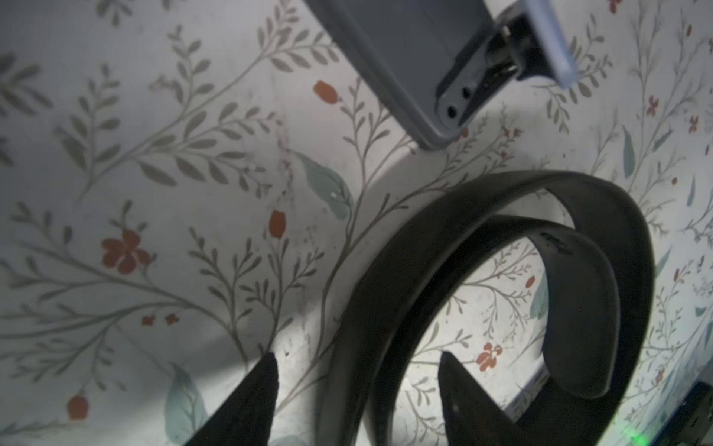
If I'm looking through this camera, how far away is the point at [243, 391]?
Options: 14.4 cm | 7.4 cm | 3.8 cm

7.4 cm

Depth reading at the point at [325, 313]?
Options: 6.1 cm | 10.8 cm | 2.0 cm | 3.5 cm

10.8 cm

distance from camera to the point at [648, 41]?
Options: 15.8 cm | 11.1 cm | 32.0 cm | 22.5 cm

15.8 cm

